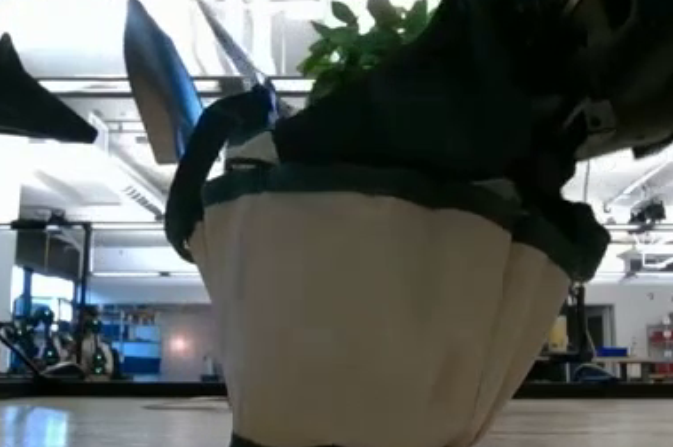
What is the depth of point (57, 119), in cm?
39.3
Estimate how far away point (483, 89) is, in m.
0.176
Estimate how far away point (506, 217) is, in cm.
25.9
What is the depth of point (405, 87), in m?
0.184
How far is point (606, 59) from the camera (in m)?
0.128
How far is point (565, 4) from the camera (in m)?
0.152
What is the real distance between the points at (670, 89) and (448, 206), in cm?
8.3
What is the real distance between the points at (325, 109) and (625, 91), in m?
0.089
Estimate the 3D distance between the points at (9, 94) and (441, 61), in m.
0.324
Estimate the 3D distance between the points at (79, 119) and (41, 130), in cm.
2.5
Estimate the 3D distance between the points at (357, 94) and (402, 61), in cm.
1.7
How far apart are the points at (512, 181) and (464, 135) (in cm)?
9.5
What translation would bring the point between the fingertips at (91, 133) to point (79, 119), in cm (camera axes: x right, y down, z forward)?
-0.3, -0.6, -1.2
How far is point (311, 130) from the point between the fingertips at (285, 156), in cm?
1.9
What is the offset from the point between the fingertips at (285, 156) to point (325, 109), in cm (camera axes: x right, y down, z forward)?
1.5, -1.1, -1.6
